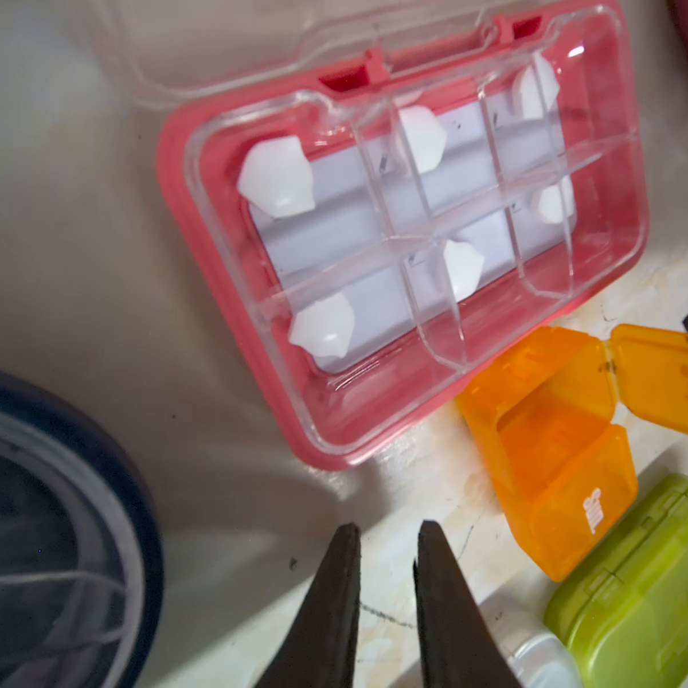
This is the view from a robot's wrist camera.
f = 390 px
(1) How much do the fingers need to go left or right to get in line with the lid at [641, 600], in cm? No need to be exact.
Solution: 9 cm right, roughly.
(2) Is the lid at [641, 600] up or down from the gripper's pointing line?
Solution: Go down.
